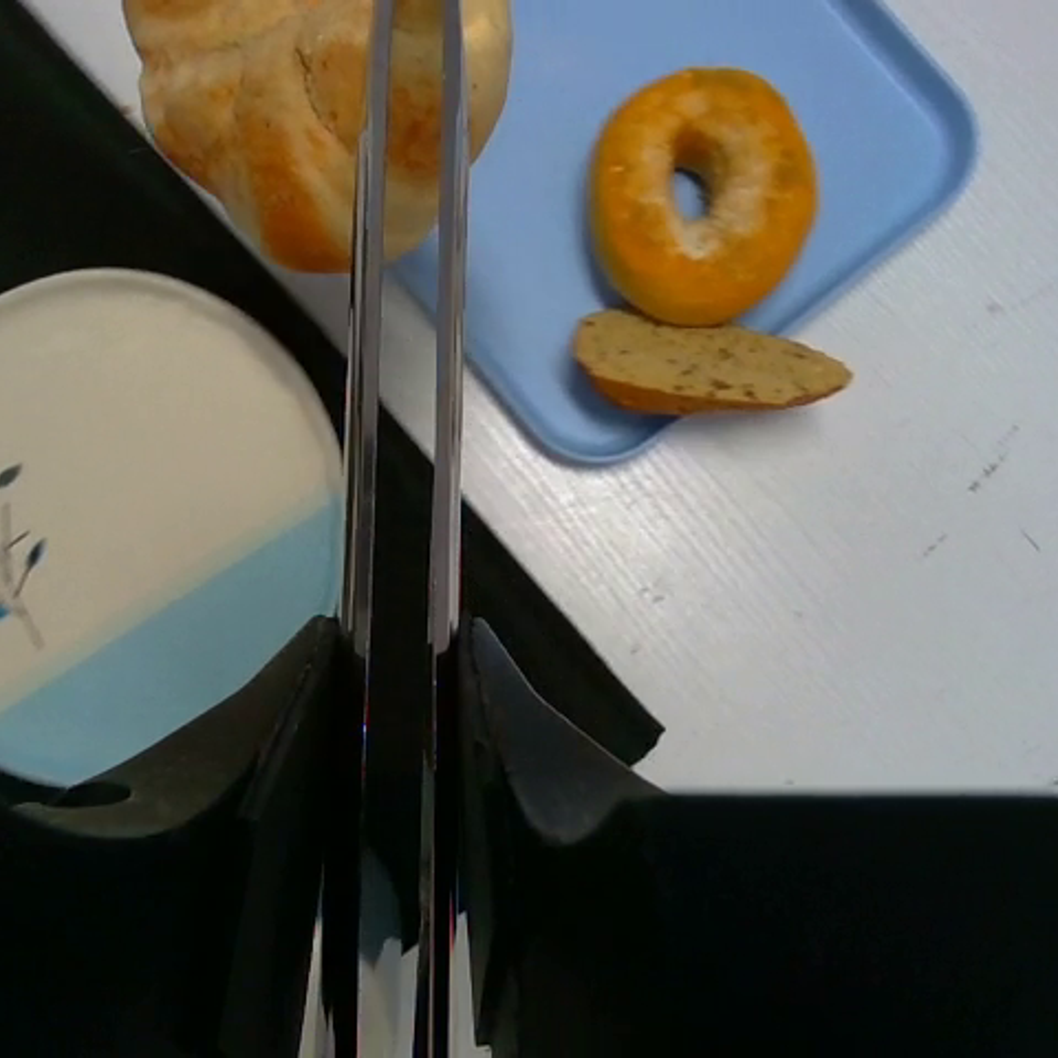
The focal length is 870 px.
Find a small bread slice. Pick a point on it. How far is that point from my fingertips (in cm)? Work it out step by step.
Where the fingertips would meet: pixel (400, 638), depth ≈ 14.9 cm
Small bread slice: pixel (660, 369), depth ≈ 31.8 cm
Forward = object depth − fingertip depth = 31.8 − 14.9 = 16.9 cm
Right of the fingertips ≈ 8.8 cm
Down from the fingertips ≈ -8.0 cm
Straight-line distance = √(forward² + right² + down²) = √(16.9² + 8.8² + (-8.0)²) = 20.7 cm
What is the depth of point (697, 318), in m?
0.328
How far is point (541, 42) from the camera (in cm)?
36.1
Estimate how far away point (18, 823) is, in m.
0.041
